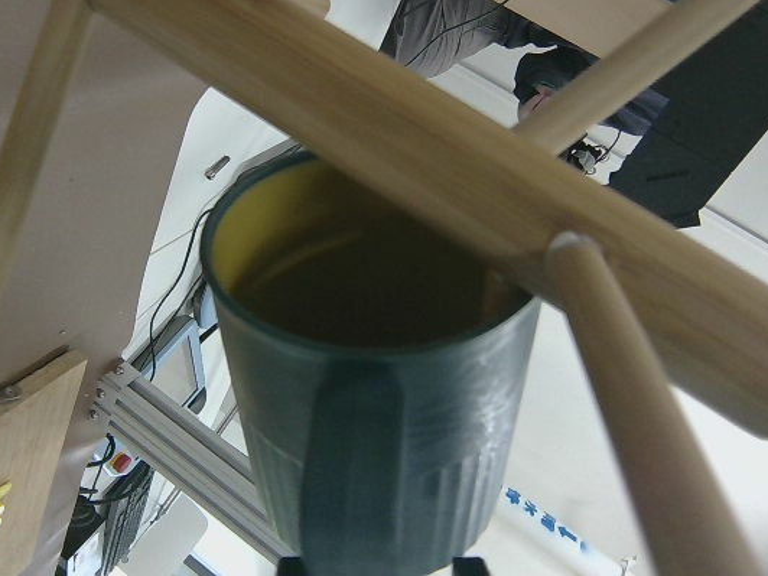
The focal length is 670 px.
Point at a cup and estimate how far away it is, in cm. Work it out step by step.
Pixel: (368, 478)
Endpoints: (235, 394), (536, 321)
Size in the image = √((536 − 235)² + (394 − 321)²) = 310 px
Real size ≈ 6.2 cm
Depth = focal length × real size ÷ size in the image = 670 × 6.2 ÷ 310 = 13.4 cm
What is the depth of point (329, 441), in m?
0.125
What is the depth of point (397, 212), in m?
0.163
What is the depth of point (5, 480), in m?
0.534
